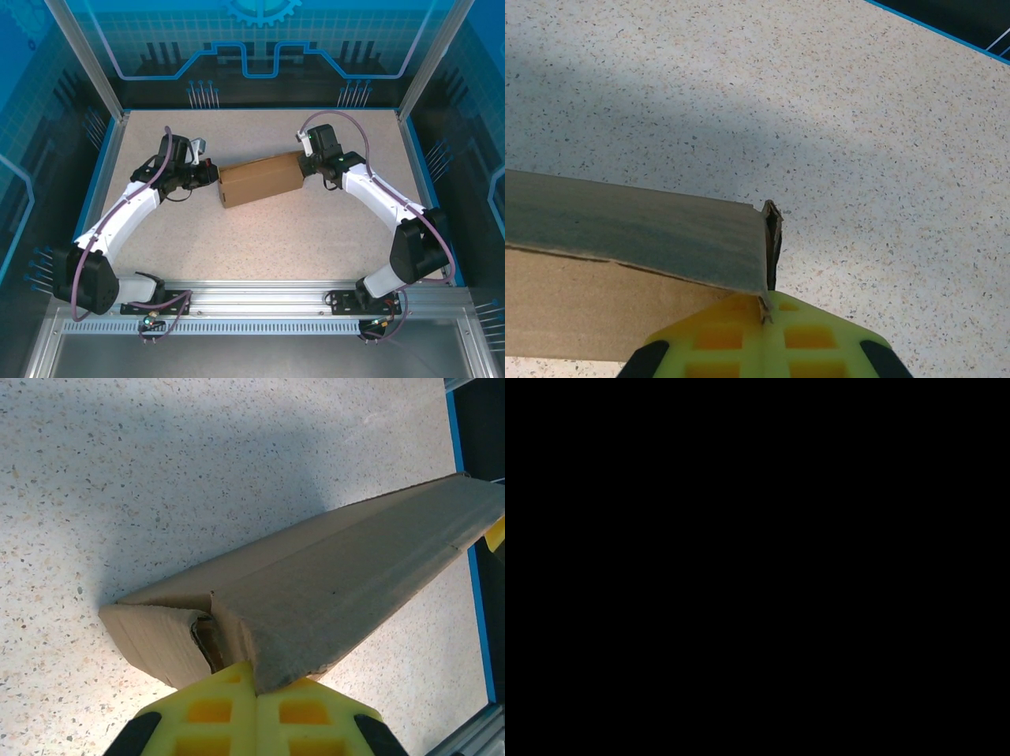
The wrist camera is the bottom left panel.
Lining the jaws up with the box at x=340, y=583 requires a translation of 3.2 centimeters to the right and 1.3 centimeters up.
The gripper's remaining advance to be level with the box at x=340, y=583 is 3.7 centimeters.
